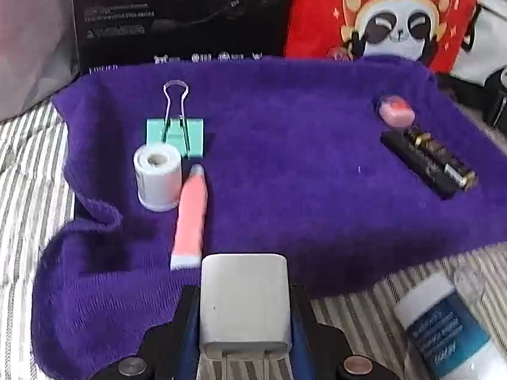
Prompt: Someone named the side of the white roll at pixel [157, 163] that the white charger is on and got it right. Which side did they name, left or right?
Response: right

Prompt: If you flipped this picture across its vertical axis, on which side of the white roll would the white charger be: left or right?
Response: left

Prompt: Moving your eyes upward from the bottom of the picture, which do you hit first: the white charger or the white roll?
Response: the white charger

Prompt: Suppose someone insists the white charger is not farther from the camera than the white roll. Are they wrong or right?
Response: right

